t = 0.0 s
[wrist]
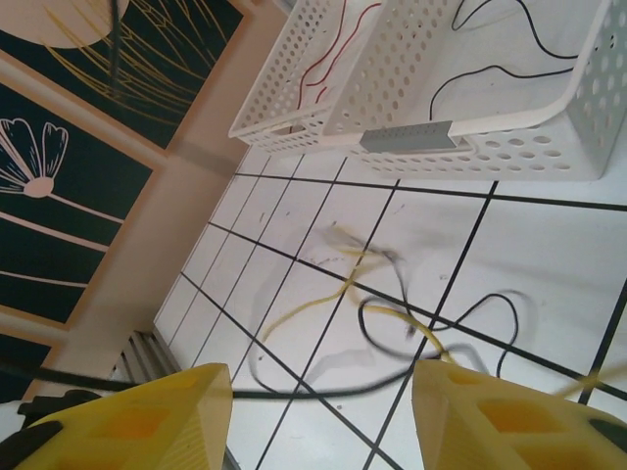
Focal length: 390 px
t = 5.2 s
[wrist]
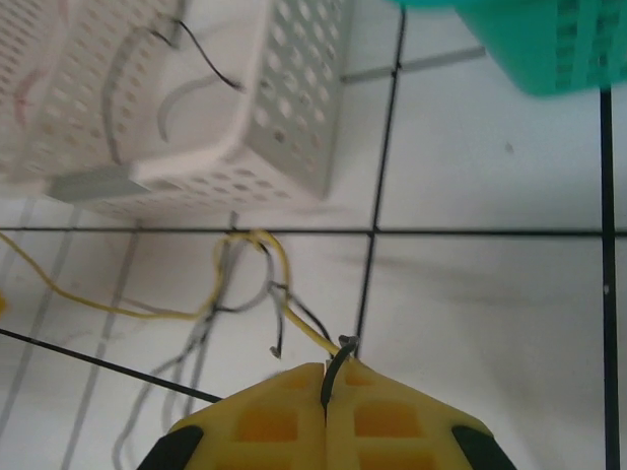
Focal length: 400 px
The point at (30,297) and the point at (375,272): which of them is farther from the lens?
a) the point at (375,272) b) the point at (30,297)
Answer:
b
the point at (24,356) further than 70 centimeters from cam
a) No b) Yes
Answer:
a
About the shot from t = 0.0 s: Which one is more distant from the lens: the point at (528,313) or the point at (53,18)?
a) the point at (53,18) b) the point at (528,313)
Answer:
a
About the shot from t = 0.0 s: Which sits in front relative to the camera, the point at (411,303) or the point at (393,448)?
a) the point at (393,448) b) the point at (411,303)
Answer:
a
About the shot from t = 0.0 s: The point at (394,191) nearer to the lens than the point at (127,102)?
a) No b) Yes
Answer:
b
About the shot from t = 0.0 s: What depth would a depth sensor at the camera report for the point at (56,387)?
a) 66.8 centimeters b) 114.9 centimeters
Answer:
a
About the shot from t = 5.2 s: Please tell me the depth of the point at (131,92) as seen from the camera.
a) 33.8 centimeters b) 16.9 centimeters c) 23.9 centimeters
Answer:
a
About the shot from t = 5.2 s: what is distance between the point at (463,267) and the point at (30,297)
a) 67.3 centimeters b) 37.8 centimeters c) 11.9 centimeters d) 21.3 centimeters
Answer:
b
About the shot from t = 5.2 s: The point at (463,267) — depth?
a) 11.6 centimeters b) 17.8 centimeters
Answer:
b
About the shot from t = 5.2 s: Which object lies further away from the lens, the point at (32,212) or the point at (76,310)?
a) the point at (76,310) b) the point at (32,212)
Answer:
b
